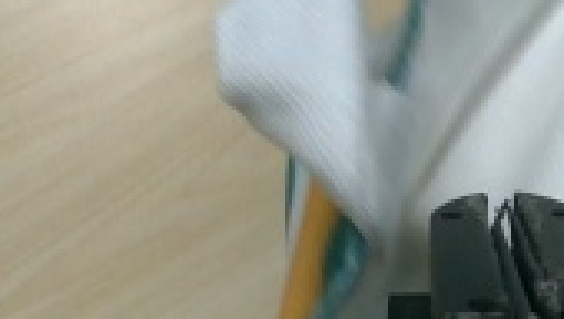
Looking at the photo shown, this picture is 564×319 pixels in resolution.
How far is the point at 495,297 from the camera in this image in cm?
7.6

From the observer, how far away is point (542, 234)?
0.088 m

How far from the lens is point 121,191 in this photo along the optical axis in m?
0.262

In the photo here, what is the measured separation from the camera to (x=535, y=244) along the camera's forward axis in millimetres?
87

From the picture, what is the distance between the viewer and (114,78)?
0.941 ft

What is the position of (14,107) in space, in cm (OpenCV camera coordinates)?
(-9.4, -1.8, 29.0)

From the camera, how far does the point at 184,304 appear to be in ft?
0.777

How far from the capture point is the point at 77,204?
0.866 feet

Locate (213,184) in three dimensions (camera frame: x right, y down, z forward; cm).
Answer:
(-2.2, 0.9, 25.5)

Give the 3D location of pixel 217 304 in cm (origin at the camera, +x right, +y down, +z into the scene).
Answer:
(-1.9, 4.6, 23.4)

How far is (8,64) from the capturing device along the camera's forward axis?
0.301 meters

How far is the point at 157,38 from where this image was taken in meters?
0.292
